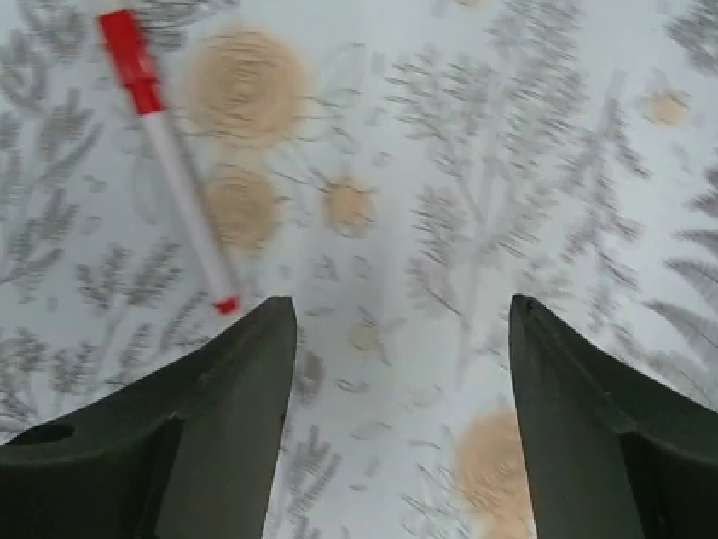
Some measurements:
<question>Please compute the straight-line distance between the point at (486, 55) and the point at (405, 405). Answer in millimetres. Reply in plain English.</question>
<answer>Roughly 134 mm.</answer>
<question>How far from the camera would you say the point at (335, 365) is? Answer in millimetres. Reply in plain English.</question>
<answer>247 mm or so.</answer>
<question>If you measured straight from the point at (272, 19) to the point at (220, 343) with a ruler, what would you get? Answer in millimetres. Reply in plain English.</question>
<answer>Roughly 154 mm in a straight line.</answer>
